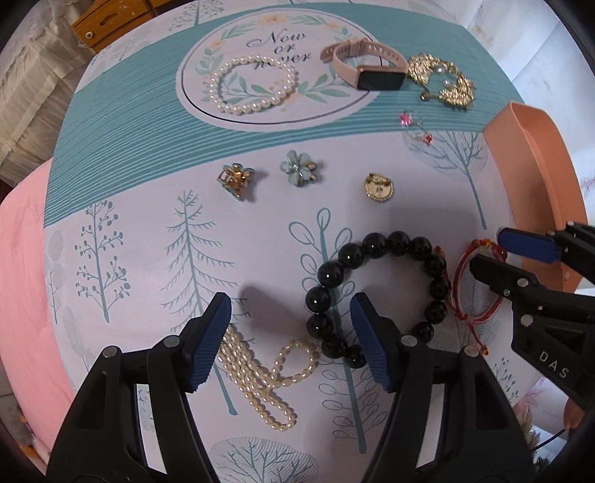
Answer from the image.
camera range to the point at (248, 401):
12.4 cm
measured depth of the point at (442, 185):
13.8 cm
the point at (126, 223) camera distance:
14.6 cm
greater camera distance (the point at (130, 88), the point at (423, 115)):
the point at (130, 88)
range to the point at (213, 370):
12.8 cm
